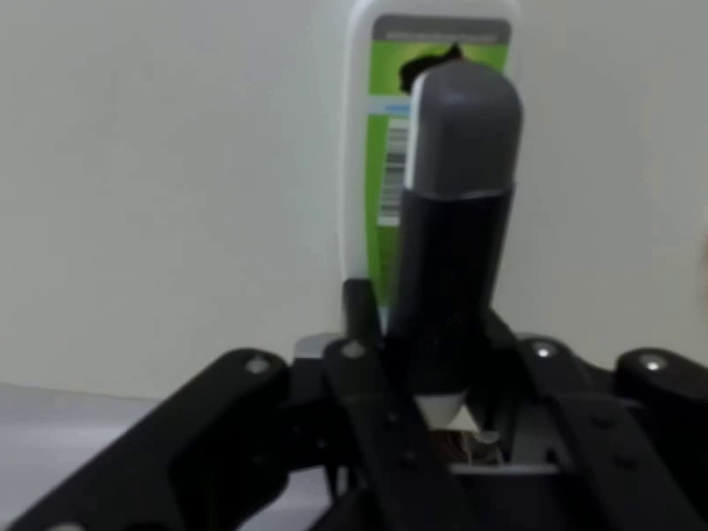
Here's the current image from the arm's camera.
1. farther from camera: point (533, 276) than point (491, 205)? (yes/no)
yes
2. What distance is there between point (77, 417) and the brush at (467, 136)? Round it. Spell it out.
one hundred centimetres
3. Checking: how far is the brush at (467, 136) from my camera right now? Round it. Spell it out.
twelve centimetres
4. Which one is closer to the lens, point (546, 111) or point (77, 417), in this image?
point (546, 111)
